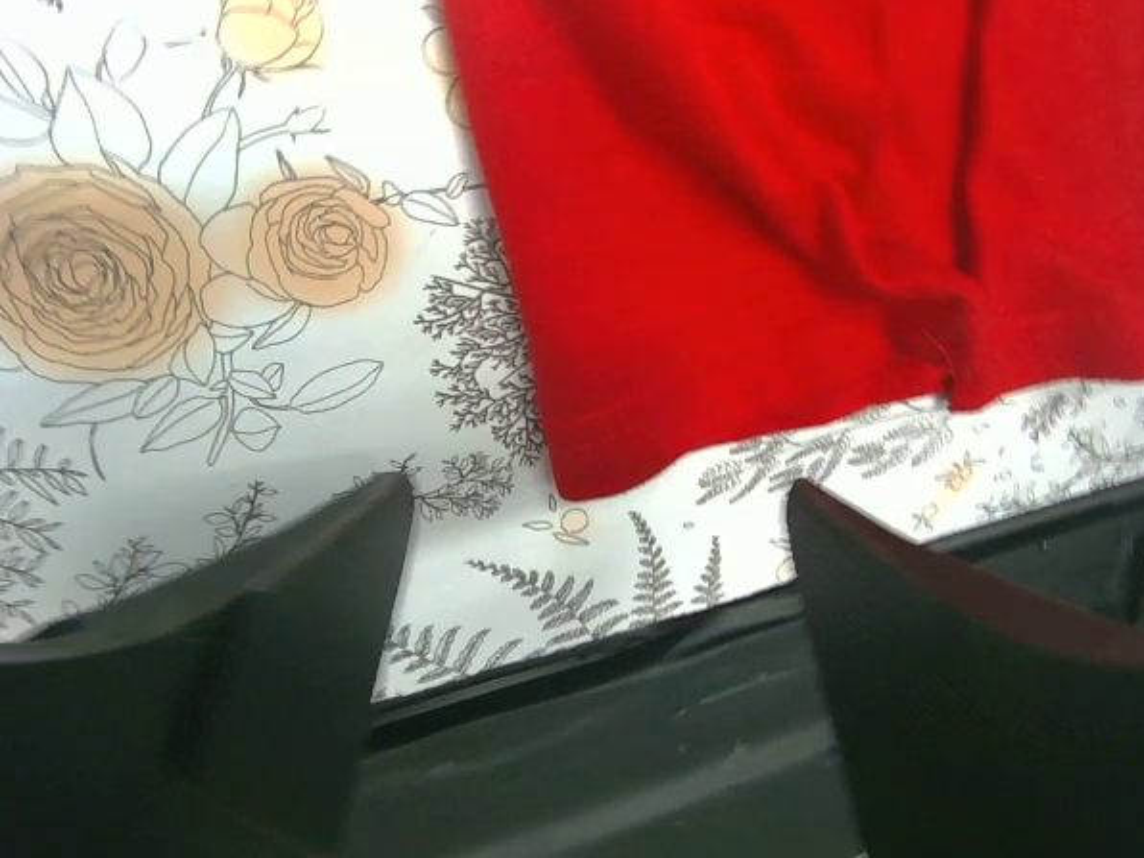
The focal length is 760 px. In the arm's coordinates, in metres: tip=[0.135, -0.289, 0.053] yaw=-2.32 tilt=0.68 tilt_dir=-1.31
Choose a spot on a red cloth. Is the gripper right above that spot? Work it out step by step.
Red cloth: pixel (812, 177)
Spot straight below the gripper: (544, 445)
Error right in the picture ≈ 0.062 m
Error up in the picture ≈ 0.059 m
Picture right, in the arm's axes = (cos(yaw), sin(yaw)) = (cos(-2.32), sin(-2.32)) = (-0.681, -0.732)
Picture up, in the arm's axes = (-sin(yaw), cos(yaw)) = (0.732, -0.681)
Move = error right · picture right + error up · picture up = 0.062 · (-0.681, -0.732) + 0.059 · (0.732, -0.681) = (0.001, -0.086) m
Target = tip + move = (0.135, -0.289) + (0.001, -0.086) = (0.136, -0.375) m
Distance to move = √(0.001² + (-0.086)²) = 0.086 m
Lined up (within 0.02 m)? 0.086 ≥ 0.02, so no
